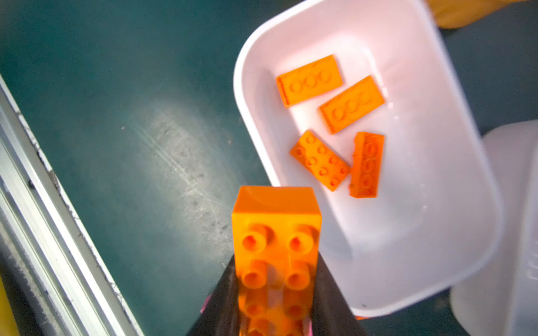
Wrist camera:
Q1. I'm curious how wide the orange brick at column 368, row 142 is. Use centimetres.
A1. 3.0

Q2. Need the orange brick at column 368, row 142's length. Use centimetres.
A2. 6.5

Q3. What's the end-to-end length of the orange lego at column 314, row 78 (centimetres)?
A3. 6.5

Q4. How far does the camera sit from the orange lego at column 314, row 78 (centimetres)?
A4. 19.9

